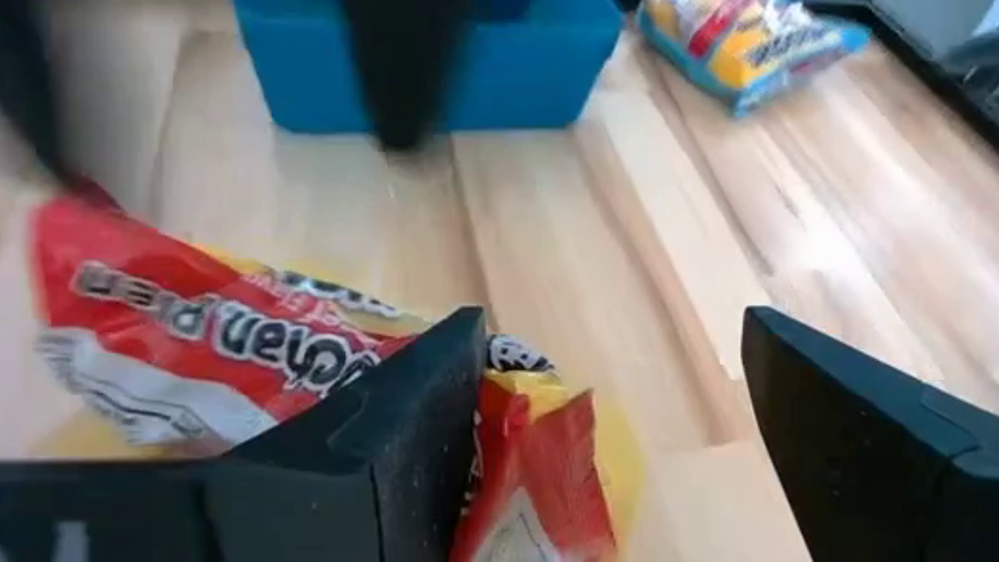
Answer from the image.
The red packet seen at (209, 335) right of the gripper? Nope.
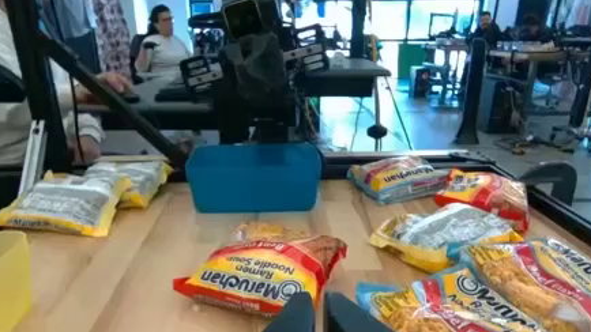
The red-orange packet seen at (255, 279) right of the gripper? Nope.
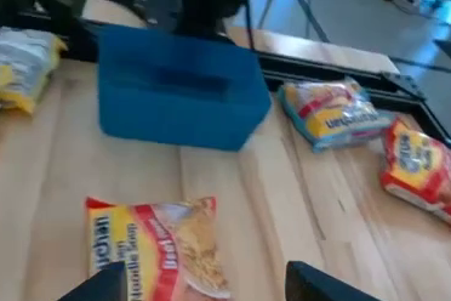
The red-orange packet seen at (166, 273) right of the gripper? Nope.
